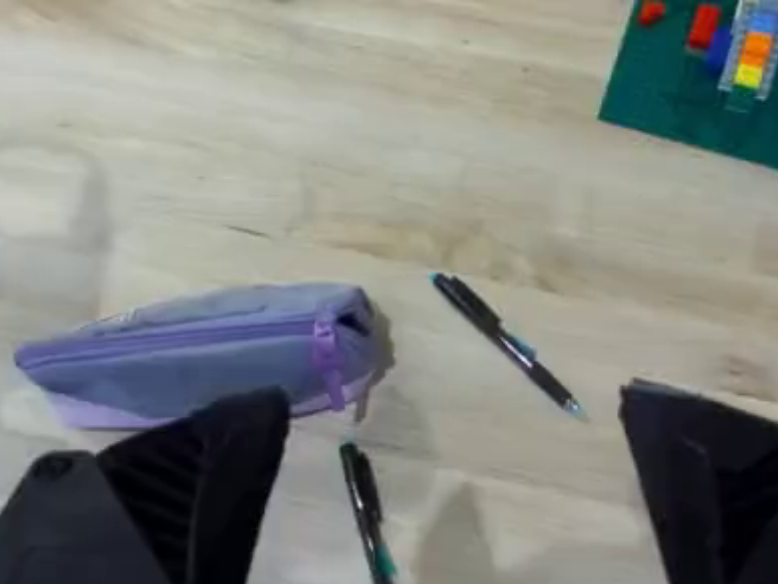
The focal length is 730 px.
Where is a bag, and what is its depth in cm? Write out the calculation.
Pixel: (197, 350)
Opposite edges: (24, 372), (381, 341)
Span in the image = sqrt((381 - 24)^2 + (372 - 341)^2) = 358 px
Physical span ≈ 21.0 cm
Distance from the camera = focal length * physical span / span in the image = 730 * 21.0 / 358 = 42.8 cm
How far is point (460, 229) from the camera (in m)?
0.537
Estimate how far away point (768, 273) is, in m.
0.521
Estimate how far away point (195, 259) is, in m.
0.538
